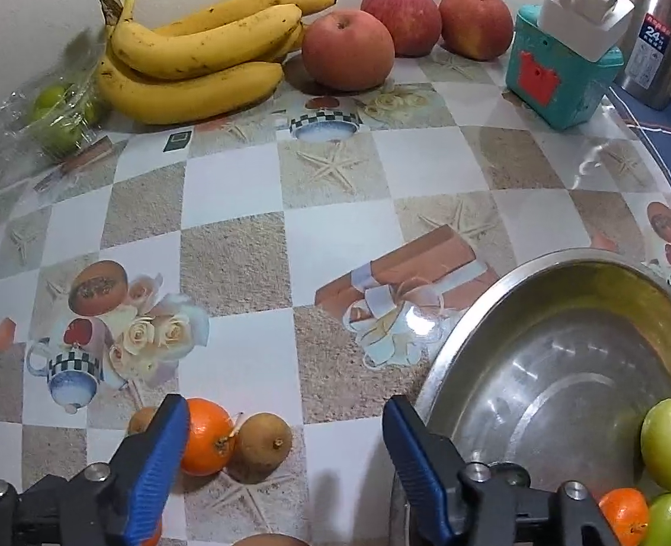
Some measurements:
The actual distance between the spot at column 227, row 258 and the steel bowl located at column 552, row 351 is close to 19.4 cm.
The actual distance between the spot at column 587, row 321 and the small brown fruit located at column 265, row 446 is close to 18.9 cm.
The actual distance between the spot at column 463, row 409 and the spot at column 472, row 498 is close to 9.9 cm.
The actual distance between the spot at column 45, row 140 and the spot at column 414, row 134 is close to 32.3 cm.
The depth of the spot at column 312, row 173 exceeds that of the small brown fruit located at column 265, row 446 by 8.8 cm.
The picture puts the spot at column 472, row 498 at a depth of 6.6 cm.
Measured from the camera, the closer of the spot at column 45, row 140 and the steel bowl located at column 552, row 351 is the steel bowl located at column 552, row 351.
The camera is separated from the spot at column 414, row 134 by 24.2 cm.
